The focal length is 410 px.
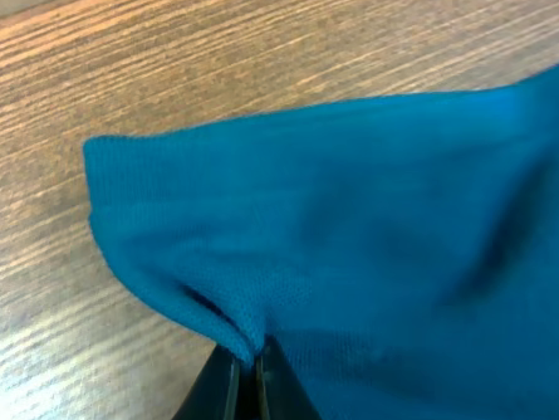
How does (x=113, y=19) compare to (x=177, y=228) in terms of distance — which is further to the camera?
(x=113, y=19)

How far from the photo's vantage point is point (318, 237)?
0.380ft

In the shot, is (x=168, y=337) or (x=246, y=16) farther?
(x=246, y=16)

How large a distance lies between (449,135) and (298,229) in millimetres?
56

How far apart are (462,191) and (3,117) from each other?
14.0 centimetres

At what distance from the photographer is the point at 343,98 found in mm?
133

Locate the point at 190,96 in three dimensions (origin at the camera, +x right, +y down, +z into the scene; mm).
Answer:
(-28, -36, 127)

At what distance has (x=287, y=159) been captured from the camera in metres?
0.121

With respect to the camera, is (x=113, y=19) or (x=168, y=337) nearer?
(x=168, y=337)

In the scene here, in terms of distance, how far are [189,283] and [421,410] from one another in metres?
0.069

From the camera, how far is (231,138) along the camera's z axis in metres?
0.120

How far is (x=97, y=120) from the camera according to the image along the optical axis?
4.76 inches

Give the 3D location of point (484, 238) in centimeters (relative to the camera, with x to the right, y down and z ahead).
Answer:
(5.9, 0.8, 12.1)

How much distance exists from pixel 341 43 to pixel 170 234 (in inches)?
3.38

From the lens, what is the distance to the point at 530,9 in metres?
0.152

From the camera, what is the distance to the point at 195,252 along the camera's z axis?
0.110 meters

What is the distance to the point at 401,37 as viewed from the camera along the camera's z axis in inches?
5.61

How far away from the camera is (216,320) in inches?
4.07

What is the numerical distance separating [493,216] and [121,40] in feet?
0.420

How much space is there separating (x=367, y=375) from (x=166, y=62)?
0.111m

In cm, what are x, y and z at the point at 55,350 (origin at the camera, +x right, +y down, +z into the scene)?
(-5.8, 3.7, 10.2)
